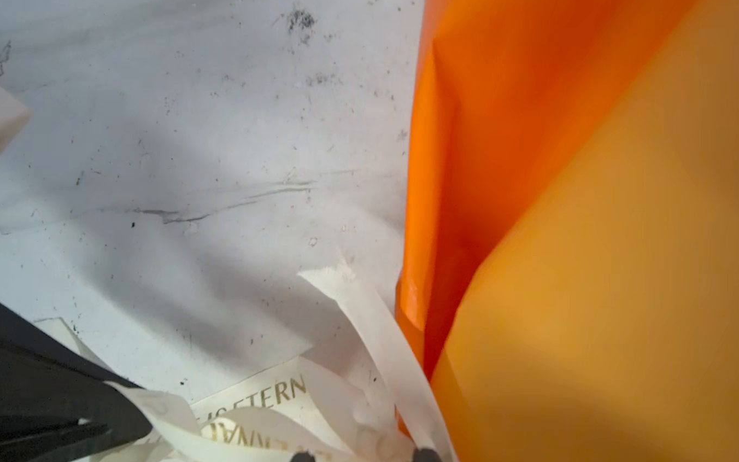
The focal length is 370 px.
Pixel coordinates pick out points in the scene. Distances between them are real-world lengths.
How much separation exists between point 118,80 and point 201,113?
7.1 cm

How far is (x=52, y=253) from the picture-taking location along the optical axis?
229 mm

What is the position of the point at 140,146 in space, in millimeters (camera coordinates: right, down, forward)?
(-141, -48, 227)

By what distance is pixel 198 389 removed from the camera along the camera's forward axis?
19.1 cm

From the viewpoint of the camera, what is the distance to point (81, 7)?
10.25 inches

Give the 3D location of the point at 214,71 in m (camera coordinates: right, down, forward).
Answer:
(-0.092, -0.088, 0.223)

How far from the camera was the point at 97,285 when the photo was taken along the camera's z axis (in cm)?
21.7

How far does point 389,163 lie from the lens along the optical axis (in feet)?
0.61

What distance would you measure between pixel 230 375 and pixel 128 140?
5.97 inches

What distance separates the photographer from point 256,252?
0.20 meters

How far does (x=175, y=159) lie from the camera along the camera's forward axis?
21.9 cm

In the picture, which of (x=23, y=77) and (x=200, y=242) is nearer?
(x=200, y=242)

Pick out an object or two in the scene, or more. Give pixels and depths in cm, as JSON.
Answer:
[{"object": "cream printed ribbon", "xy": [251, 396], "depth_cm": 18.2}]

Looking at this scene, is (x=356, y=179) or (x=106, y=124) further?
(x=106, y=124)

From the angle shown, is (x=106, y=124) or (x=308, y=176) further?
(x=106, y=124)

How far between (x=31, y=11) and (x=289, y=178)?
0.816 ft

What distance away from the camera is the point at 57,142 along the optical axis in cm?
24.4

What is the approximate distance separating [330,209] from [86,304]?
163mm
